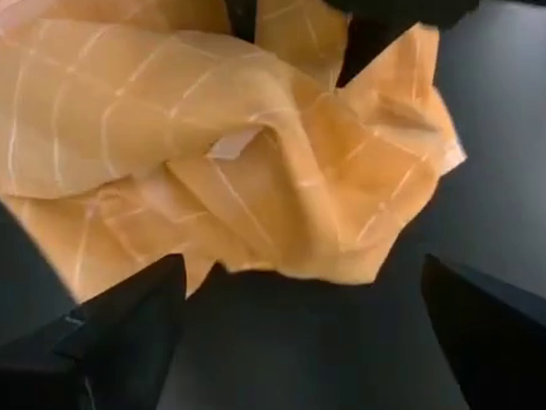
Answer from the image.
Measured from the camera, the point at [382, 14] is 5 in away.
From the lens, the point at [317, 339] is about 10 in away.
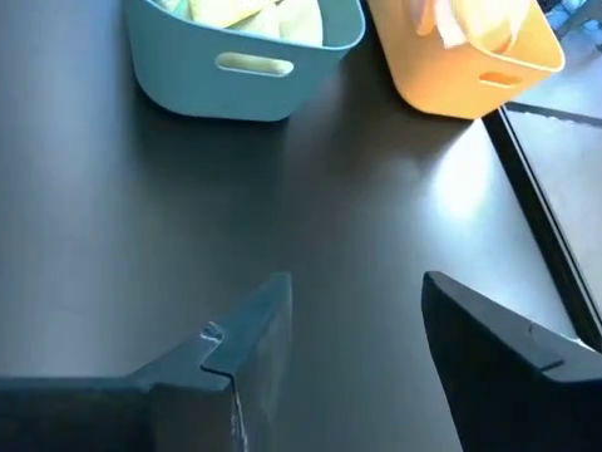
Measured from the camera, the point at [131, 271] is 12 in away.
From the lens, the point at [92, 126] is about 14 in away.
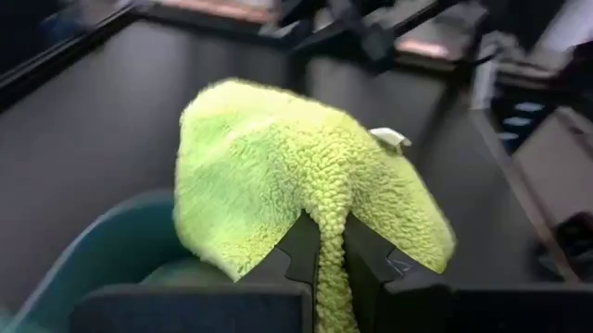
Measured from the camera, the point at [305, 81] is 22 in away.
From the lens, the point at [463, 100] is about 24 in away.
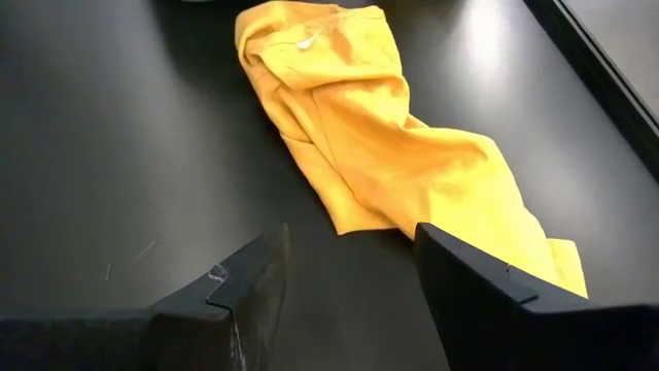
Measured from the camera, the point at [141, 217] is 10 in away.
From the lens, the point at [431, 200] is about 10 in away.
